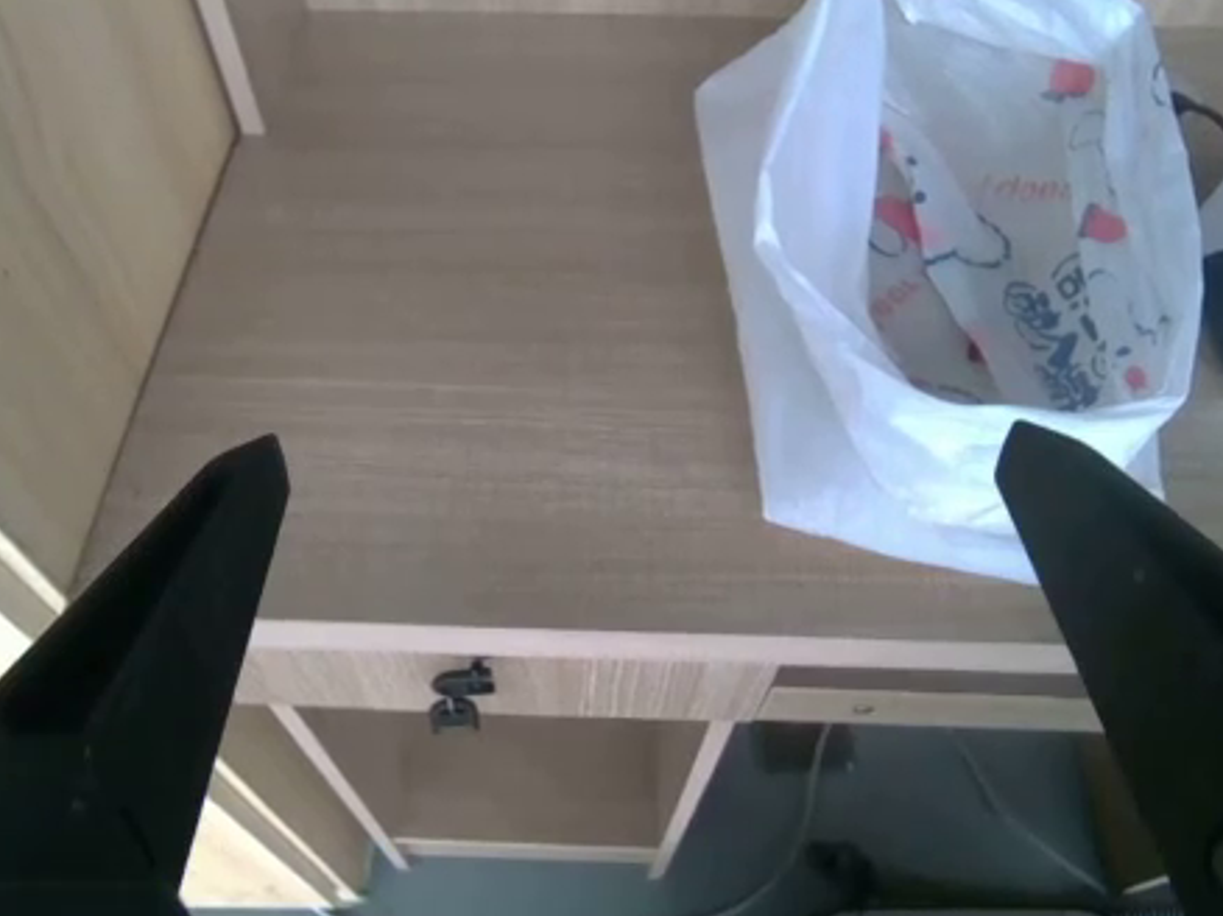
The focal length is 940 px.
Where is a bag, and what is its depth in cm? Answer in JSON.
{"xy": [953, 199], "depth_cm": 50.0}
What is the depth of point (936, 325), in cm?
46.6
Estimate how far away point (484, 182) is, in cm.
53.2
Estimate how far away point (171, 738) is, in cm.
9.3
